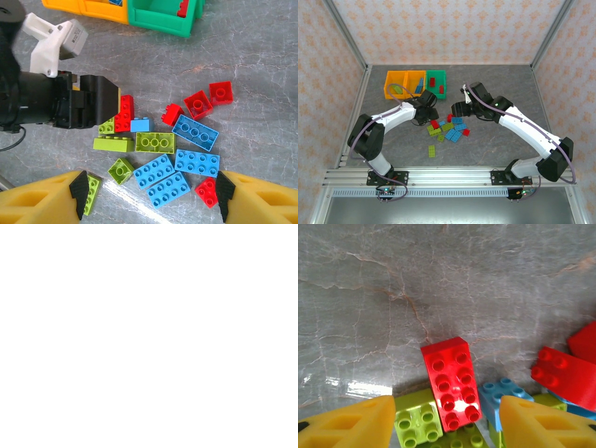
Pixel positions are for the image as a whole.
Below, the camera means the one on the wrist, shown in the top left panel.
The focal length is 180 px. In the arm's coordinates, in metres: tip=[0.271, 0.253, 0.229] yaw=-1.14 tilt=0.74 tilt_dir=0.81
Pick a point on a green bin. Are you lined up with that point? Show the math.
Green bin: pixel (158, 26)
Spot straight below the gripper: (192, 160)
Offset right in the picture ≈ -0.044 m
Offset up in the picture ≈ 0.227 m
Picture right, in the arm's axes = (cos(yaw), sin(yaw)) = (cos(-1.14), sin(-1.14)) = (0.418, -0.909)
Picture up, in the arm's axes = (-sin(yaw), cos(yaw)) = (0.909, 0.418)
Move = offset right * picture right + offset up * picture up = -0.044 * (0.418, -0.909) + 0.227 * (0.909, 0.418) = (0.188, 0.135) m
Goal = tip + move = (0.271, 0.253) + (0.188, 0.135) = (0.459, 0.388) m
Distance to move = sqrt(0.188^2 + 0.135^2) = 0.231 m
Lined up (within 0.02 m)? 0.231 >= 0.02, so no
